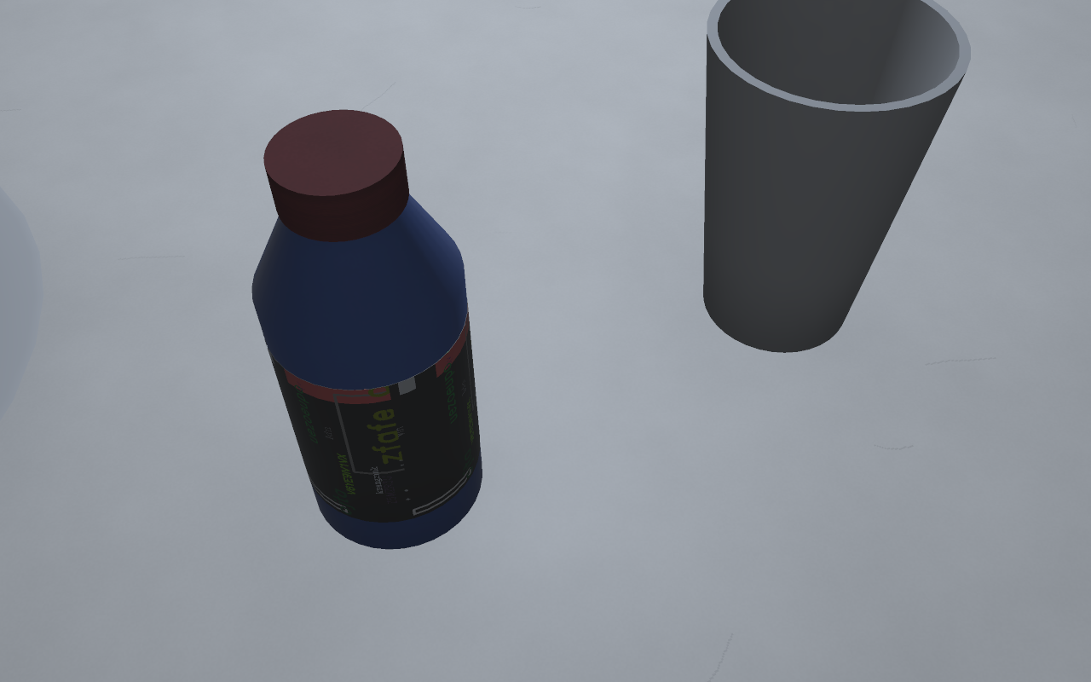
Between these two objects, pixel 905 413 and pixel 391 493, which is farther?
pixel 905 413

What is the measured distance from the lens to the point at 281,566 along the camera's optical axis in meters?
0.29

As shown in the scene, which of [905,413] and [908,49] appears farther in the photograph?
[905,413]

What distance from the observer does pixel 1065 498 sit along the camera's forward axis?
1.008ft

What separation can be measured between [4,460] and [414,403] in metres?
0.15

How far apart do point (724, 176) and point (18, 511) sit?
0.23 m

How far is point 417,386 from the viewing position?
24.7 cm

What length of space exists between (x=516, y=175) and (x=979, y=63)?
0.732ft

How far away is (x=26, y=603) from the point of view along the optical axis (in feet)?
0.94

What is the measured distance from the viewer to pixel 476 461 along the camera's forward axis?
29.7cm

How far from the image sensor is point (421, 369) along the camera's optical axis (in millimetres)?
244

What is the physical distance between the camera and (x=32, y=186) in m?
0.41

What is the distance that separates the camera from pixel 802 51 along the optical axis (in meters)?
0.32

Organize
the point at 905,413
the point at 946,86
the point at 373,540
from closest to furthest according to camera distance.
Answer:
1. the point at 946,86
2. the point at 373,540
3. the point at 905,413

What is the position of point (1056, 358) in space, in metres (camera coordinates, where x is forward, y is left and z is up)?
(0.344, -0.173, -0.006)

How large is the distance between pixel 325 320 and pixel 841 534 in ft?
0.55

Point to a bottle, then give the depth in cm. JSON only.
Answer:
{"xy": [368, 333], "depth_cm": 23.0}

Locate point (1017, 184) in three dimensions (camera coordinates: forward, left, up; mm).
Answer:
(404, -188, 62)
